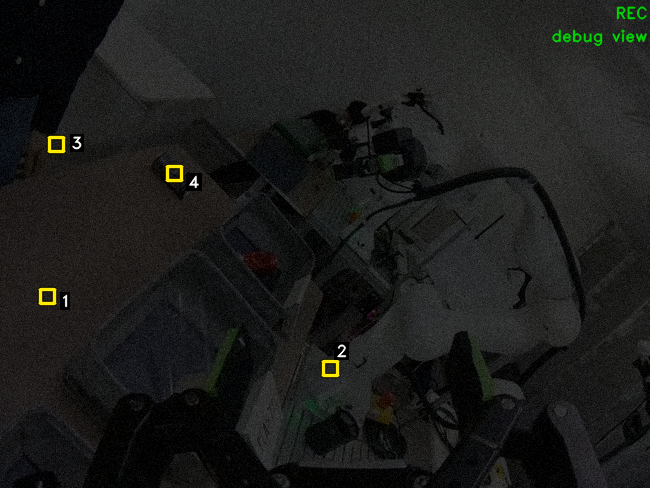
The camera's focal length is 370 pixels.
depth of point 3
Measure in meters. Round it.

1.7 m.

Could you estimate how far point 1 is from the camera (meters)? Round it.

0.4 m from the camera.

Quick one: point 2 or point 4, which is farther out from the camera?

Looks like point 2.

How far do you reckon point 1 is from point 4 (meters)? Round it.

About 0.4 m apart.

